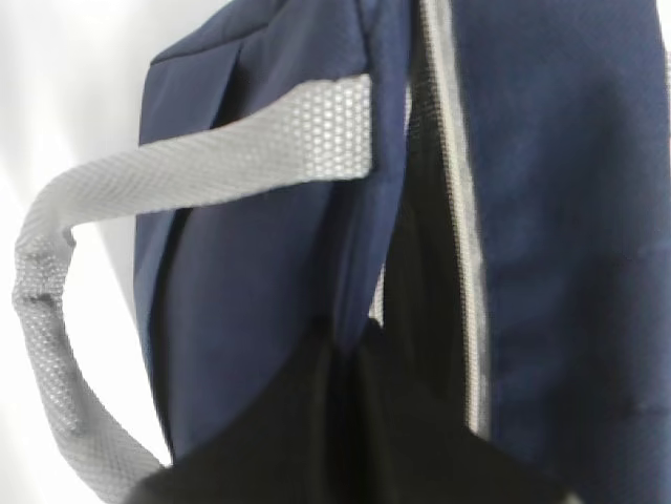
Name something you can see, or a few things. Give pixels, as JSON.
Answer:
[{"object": "bag", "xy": [587, 209]}]

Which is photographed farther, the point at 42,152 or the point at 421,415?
the point at 42,152

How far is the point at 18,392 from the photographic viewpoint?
0.875 feet

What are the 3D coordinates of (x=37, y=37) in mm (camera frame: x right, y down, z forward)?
(-153, -101, 267)

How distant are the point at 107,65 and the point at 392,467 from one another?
0.910ft

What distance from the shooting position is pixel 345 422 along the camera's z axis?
0.333ft

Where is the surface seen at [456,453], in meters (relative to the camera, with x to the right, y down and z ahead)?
(0.015, 0.028, 0.066)

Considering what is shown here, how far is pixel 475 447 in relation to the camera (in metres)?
0.07

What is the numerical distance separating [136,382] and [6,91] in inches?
6.50

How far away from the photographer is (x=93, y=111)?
276 mm

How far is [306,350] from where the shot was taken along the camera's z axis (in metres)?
0.10

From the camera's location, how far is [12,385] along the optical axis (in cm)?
26.6

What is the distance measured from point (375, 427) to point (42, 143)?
261mm

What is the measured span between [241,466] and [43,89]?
270mm

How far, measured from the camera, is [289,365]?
9.3 centimetres

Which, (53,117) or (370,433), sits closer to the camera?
(370,433)

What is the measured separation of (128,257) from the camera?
28.2 cm
